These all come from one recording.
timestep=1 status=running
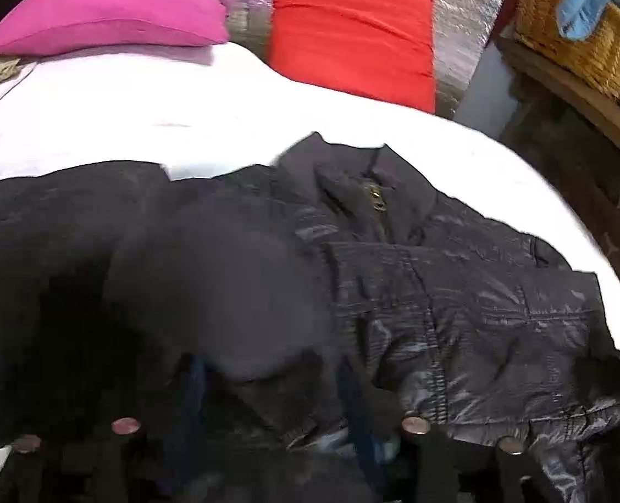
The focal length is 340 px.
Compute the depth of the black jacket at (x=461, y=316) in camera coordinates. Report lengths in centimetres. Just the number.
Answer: 20.9
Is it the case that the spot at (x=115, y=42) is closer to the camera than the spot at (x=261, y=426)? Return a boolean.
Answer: False
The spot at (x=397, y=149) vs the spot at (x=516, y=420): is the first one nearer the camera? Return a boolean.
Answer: False
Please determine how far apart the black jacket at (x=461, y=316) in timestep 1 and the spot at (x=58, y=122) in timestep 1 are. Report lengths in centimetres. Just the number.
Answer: 52.6
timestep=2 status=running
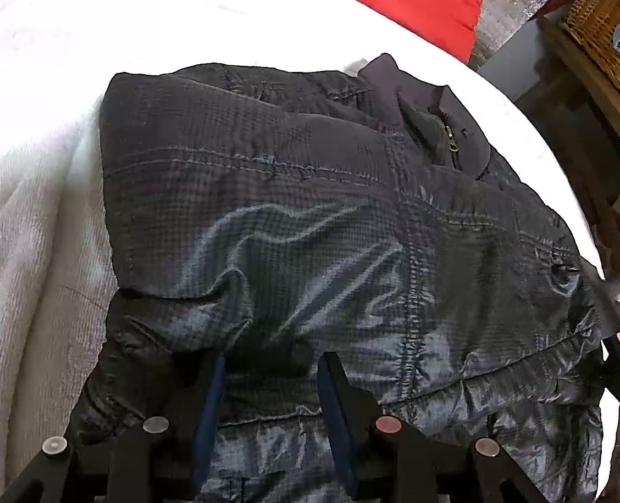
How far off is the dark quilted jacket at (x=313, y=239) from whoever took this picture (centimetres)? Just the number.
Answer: 13.2
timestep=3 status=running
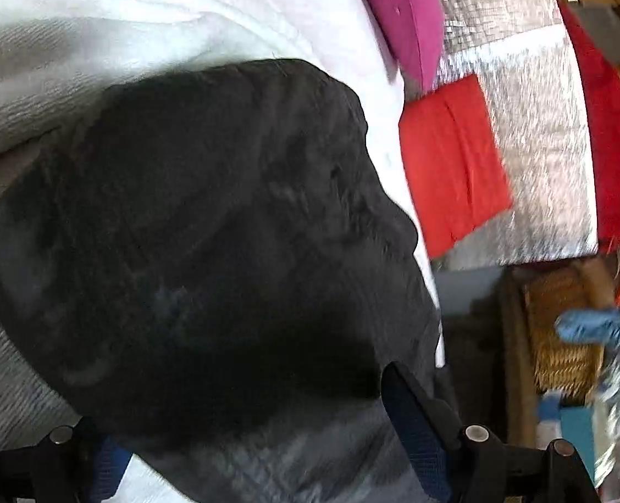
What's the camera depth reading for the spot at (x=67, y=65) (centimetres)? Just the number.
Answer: 8.2
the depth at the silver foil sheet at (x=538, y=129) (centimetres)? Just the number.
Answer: 74.6
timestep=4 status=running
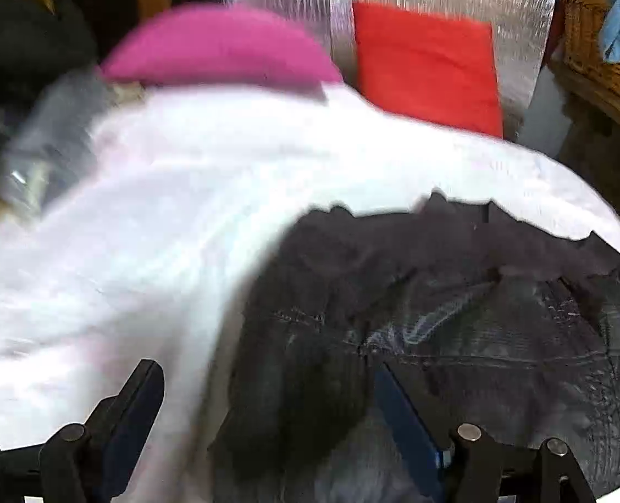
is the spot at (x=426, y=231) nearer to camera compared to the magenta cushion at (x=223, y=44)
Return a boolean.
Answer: True
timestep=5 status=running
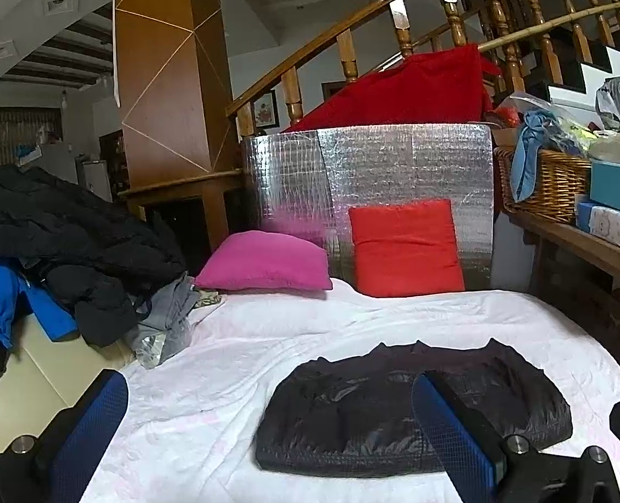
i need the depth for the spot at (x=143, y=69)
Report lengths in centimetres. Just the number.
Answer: 105.9
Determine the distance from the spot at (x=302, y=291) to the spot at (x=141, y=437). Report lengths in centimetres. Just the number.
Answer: 59.4
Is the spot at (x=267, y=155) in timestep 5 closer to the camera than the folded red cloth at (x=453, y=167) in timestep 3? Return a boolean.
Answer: False
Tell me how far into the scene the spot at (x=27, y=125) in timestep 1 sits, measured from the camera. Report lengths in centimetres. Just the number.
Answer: 34.0
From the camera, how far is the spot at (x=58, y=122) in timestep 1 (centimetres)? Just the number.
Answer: 35.3
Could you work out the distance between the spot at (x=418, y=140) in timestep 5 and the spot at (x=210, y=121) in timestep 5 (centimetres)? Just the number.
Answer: 77.5
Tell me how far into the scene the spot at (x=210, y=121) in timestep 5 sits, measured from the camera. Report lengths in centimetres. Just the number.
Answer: 114.6
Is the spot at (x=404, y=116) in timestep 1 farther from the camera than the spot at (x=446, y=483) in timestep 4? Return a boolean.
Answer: True
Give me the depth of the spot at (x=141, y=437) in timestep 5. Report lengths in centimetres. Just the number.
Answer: 50.3
